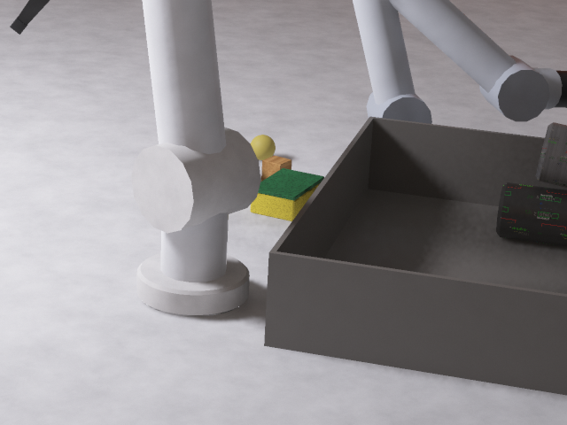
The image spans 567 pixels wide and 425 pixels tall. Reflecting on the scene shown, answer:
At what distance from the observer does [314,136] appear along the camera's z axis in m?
2.41

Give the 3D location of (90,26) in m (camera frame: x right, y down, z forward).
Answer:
(-0.441, -0.427, 3.120)

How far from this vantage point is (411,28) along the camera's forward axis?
326.7cm

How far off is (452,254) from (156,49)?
1.795 ft

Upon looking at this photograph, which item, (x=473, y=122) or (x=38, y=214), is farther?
(x=473, y=122)

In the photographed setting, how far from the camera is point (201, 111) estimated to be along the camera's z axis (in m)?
1.64

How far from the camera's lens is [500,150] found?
208.1 cm

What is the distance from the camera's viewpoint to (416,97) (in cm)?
217.7

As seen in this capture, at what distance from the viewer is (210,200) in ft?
5.39

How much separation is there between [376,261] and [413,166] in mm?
295

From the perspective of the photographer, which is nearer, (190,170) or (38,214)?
(190,170)

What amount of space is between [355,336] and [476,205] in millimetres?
587

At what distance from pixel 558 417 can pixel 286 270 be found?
1.141 feet

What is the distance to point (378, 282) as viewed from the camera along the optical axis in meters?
1.55

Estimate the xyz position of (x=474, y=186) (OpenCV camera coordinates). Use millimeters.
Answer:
(296, -41, 2111)

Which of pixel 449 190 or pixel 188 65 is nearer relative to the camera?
pixel 188 65

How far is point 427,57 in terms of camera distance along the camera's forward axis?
300.9 centimetres
